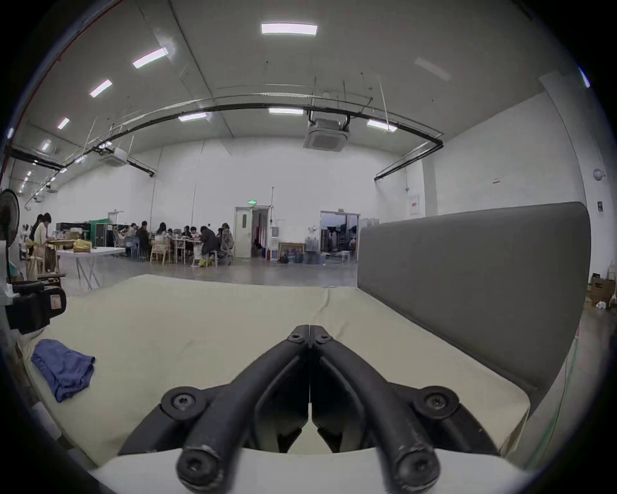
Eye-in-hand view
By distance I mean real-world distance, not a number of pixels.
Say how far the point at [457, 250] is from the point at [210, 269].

Approx. 504 cm.

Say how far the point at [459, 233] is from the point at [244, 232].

Approx. 723 cm.

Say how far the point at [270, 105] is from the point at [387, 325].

Approx. 429 cm.

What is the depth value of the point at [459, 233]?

Approx. 52 cm.

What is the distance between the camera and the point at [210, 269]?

Approx. 441 cm.

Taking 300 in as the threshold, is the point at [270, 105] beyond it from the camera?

No.

